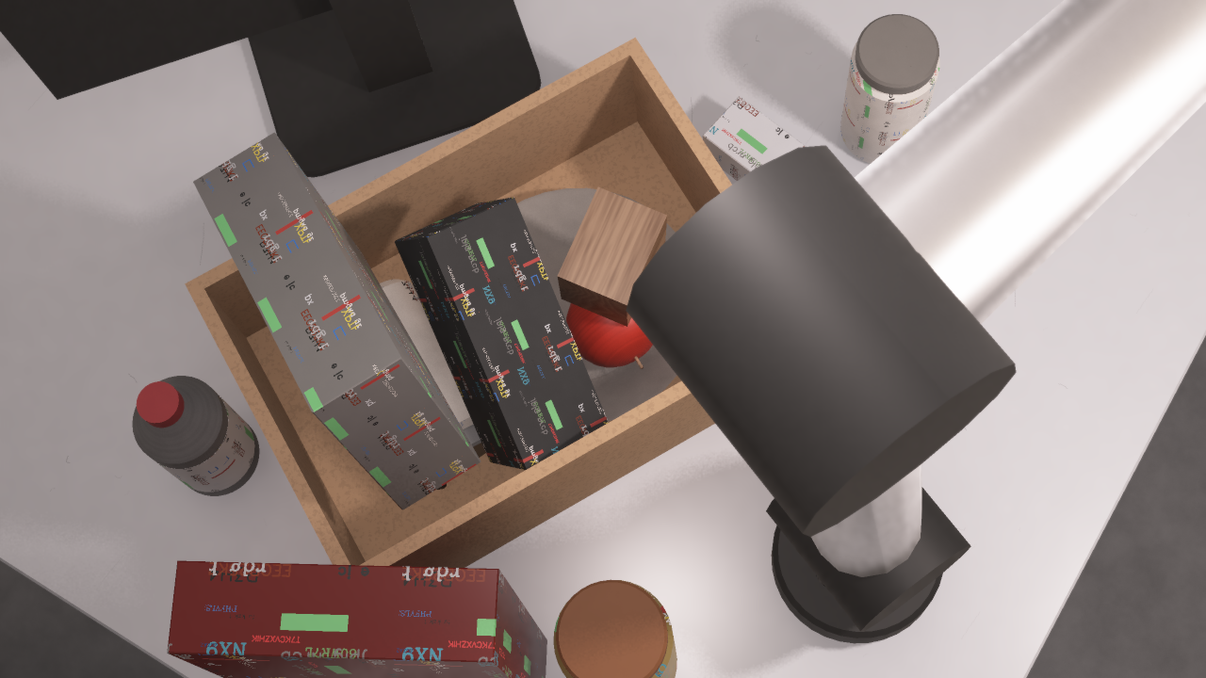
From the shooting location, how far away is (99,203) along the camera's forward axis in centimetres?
141.6

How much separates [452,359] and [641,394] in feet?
0.52

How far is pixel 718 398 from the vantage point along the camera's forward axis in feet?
1.96

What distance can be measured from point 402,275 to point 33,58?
1.050 ft

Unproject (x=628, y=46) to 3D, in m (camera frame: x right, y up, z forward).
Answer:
(0.019, 0.219, 1.295)

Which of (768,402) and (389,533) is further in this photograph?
(389,533)

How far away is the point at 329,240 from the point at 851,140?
45.9cm

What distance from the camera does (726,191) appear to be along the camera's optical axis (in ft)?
1.93

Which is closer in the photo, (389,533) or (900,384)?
(900,384)

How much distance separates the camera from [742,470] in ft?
4.31

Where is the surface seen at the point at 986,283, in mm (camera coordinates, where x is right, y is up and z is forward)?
(138, 20, 622)

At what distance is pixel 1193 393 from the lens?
198.9 centimetres

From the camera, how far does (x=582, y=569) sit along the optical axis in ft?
4.26

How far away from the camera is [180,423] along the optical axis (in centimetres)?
121.4

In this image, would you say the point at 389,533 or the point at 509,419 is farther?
the point at 389,533

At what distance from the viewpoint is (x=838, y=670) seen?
126.3 cm

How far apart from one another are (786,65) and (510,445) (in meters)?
0.42
